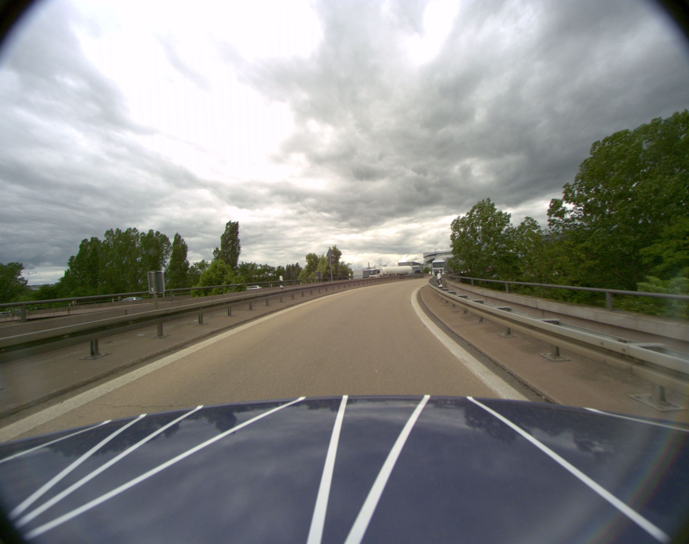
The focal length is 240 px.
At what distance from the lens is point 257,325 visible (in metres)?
7.66

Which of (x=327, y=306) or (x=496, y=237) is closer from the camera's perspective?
(x=327, y=306)

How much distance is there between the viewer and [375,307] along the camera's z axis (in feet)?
34.6

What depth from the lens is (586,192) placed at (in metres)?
33.7

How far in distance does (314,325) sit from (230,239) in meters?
51.3

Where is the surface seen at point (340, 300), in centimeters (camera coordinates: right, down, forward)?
(-31, 148, 1380)

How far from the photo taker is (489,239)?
1336 inches

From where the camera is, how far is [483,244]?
36609 mm

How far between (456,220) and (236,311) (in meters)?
36.2

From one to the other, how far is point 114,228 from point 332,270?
77045 millimetres

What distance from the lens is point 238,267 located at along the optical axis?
52927 millimetres

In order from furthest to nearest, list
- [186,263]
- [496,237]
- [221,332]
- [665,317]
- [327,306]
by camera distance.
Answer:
[186,263]
[496,237]
[665,317]
[327,306]
[221,332]

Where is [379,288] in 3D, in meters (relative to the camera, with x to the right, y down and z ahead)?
(2.93, 1.16, 21.00)

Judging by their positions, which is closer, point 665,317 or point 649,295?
point 665,317

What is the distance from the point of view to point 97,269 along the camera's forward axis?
64981mm

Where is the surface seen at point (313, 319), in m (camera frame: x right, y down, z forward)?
(-1.15, 1.59, 8.52)

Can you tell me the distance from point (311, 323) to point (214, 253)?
52.4 meters

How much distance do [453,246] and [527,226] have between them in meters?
11.6

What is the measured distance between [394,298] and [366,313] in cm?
500

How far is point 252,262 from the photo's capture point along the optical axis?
5624 centimetres

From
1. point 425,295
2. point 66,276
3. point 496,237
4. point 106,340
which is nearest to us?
point 106,340

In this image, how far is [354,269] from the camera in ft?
108

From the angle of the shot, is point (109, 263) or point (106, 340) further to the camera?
point (109, 263)
